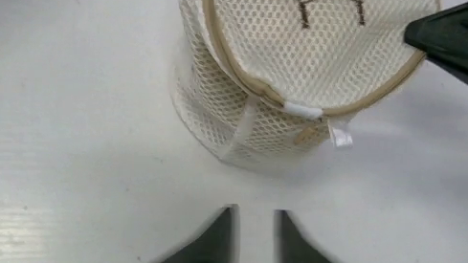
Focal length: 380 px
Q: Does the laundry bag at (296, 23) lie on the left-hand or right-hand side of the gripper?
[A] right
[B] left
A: A
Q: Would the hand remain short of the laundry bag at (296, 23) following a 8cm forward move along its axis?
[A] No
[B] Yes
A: B
